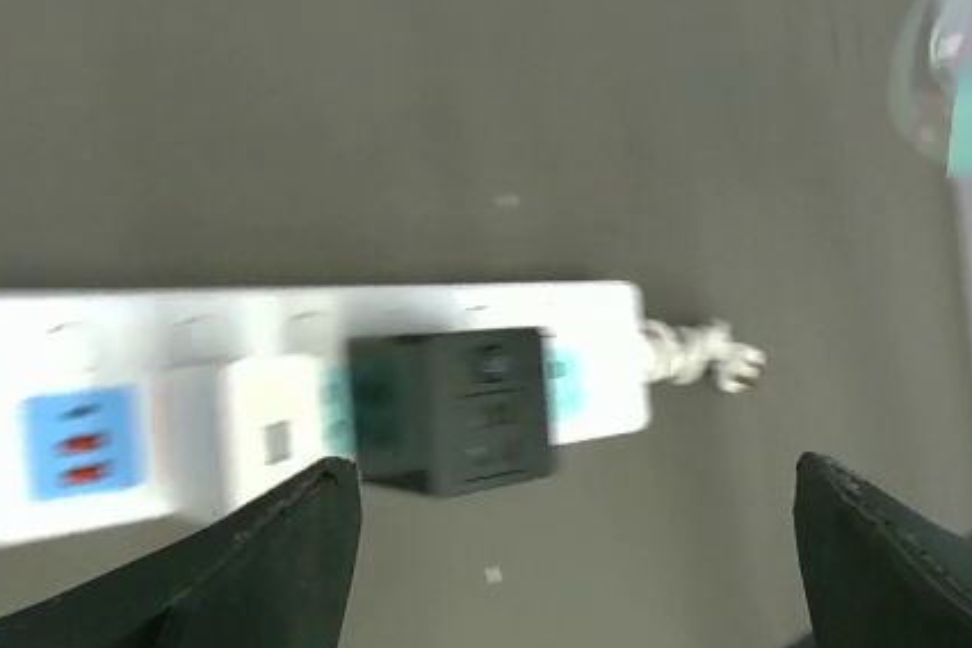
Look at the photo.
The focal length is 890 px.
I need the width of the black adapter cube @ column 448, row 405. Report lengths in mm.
75 mm.

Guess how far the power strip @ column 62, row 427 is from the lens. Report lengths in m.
0.286 m.

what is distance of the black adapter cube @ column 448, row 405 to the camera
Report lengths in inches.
12.4 in.

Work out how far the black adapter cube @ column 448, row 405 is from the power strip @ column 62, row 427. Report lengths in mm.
125 mm.

